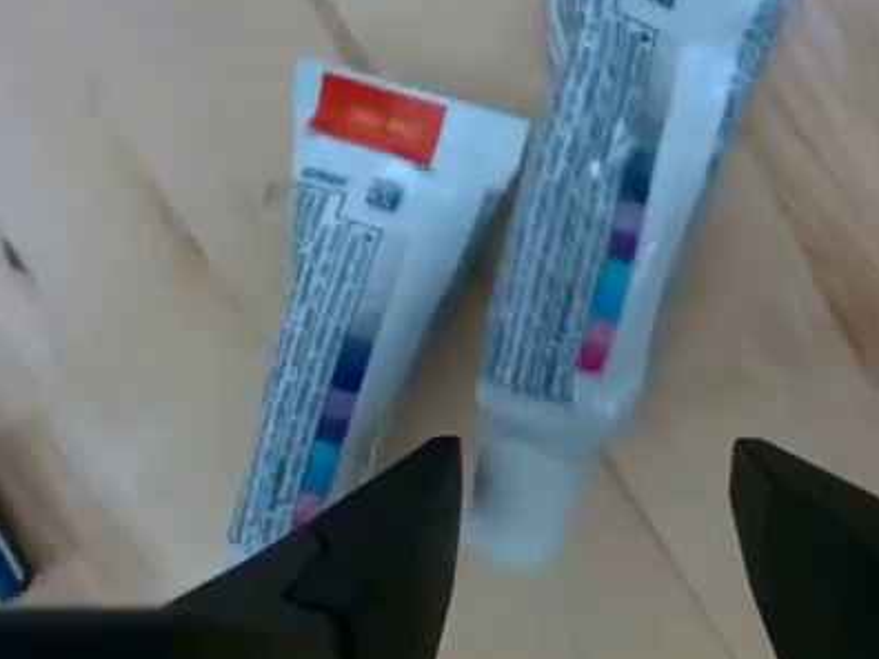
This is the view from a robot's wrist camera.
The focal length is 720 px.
Distance between end-effector fingertips and the small white toothpaste tube at pixel (664, 7)? Answer in centimetres. Round it. Say it as you would aloud.

seven centimetres

